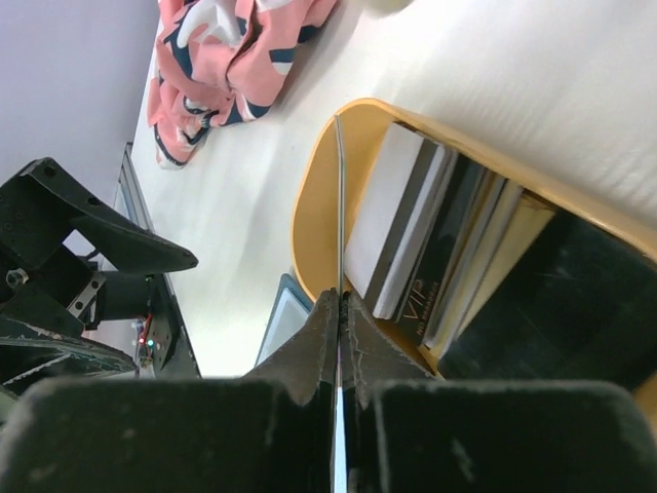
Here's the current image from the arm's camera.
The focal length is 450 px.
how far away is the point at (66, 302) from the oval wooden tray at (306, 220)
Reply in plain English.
Somewhere around 0.20 metres.
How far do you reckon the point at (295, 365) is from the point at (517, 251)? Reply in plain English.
It's about 0.11 metres.
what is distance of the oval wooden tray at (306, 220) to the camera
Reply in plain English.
That's 0.25 metres.
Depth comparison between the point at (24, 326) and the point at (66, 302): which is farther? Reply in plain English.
The farther one is the point at (66, 302).
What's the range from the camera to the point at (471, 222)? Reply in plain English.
The camera is 0.18 metres from the point at (471, 222).
